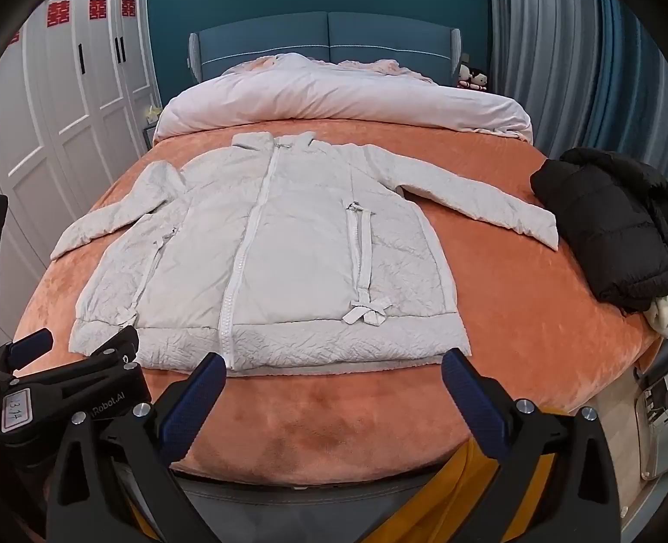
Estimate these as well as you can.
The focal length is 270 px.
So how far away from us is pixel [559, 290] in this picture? Estimated at 32.7cm.
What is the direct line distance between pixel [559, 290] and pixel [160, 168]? Approximately 85.0cm.
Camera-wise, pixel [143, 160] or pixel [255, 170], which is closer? Pixel [255, 170] is nearer.
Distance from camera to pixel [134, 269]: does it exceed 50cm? No
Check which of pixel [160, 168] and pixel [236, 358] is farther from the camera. Pixel [160, 168], I'd say.
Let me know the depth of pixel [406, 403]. The camera is 23.7cm from pixel [406, 403].
